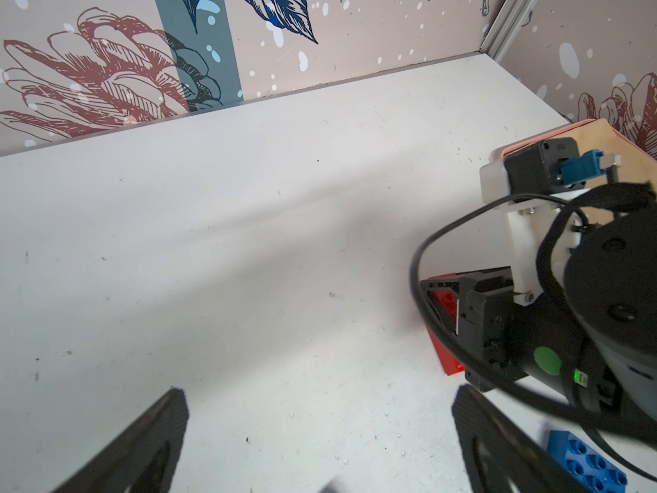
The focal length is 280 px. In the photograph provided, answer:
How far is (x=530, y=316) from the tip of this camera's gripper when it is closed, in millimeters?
154

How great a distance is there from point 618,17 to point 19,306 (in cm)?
89.8

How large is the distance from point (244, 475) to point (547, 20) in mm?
833

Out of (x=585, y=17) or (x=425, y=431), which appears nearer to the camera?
(x=425, y=431)

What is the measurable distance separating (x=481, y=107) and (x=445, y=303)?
0.413m

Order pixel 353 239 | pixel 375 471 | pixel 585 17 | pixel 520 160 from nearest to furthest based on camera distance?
pixel 520 160
pixel 375 471
pixel 353 239
pixel 585 17

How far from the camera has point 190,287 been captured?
0.276 m

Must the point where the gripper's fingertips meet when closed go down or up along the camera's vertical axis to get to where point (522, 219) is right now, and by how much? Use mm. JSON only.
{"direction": "up", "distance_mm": 65}

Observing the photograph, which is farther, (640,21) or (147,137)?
(640,21)

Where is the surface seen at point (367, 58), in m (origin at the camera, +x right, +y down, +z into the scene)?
(0.072, -0.333, 0.521)

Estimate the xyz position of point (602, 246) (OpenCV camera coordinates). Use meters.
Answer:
(0.101, 0.000, 0.107)

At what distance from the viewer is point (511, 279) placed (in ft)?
0.641

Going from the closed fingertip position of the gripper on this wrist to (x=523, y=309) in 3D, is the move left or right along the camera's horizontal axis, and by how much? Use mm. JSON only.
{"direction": "right", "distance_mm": 129}

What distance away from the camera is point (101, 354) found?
0.777 ft

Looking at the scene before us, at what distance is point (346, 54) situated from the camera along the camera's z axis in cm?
49.6

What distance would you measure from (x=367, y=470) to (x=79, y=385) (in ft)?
0.814

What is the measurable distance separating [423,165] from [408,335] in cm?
23.9

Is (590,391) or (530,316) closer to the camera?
(590,391)

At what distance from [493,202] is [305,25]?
41.1 cm

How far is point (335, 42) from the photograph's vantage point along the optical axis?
0.472 meters

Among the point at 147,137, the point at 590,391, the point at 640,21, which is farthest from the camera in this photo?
the point at 640,21

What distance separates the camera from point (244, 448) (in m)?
0.223

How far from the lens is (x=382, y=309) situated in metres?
0.297

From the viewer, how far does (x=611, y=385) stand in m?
0.141

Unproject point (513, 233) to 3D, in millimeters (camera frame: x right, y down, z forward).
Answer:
(119, -8, 184)

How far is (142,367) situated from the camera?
23.7cm

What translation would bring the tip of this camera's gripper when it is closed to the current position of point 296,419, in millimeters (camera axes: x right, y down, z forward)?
(-24, 90, 142)
